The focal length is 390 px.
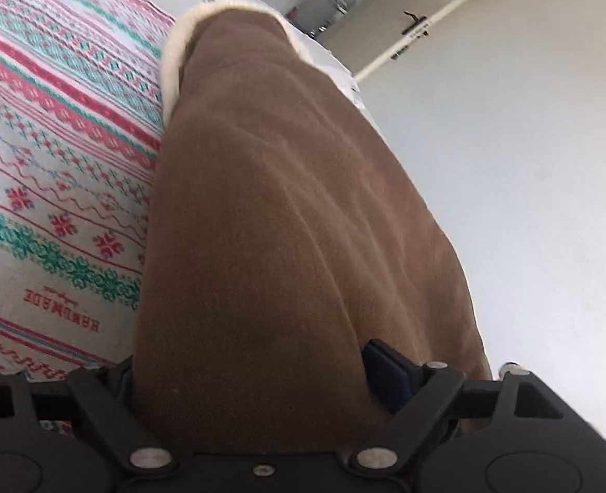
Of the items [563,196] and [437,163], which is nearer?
[563,196]

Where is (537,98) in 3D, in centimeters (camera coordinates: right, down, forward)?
(106.2, -65.4, 139.0)

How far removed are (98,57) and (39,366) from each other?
11.71 inches

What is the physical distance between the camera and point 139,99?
299mm

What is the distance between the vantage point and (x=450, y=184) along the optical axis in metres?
1.591

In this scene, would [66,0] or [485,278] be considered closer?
[66,0]

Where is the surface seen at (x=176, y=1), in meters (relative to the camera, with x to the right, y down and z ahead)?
(-0.206, -0.428, 0.542)

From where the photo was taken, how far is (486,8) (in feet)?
5.460

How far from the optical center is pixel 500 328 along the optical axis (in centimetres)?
125.5

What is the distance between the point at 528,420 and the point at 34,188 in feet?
0.760

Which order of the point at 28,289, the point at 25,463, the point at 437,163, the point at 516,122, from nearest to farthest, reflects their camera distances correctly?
the point at 25,463 < the point at 28,289 < the point at 516,122 < the point at 437,163

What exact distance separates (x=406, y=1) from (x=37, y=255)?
2.566 meters

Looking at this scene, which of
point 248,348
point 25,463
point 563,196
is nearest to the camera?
point 25,463

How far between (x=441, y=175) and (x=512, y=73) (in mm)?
646

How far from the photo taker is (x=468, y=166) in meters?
1.555

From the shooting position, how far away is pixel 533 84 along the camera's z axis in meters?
1.414

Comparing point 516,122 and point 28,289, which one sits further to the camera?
point 516,122

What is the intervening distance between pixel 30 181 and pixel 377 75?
221.3 cm

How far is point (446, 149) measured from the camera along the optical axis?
165.5 centimetres

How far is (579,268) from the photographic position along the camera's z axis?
1.120 metres

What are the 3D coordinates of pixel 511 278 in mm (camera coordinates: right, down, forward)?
(788, 112, 1287)

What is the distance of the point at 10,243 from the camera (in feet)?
0.472

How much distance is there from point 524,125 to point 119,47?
1.613 metres
